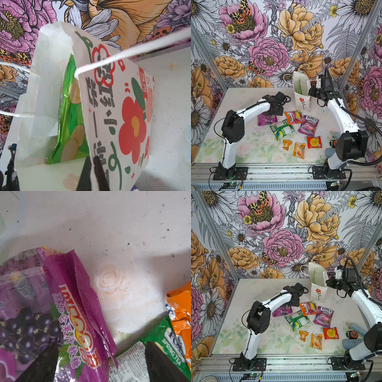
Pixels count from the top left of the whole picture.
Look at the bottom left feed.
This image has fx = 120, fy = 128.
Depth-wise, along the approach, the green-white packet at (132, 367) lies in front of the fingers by 3 cm.
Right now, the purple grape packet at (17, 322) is 9 cm from the gripper tips.
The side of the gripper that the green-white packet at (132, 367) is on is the right.
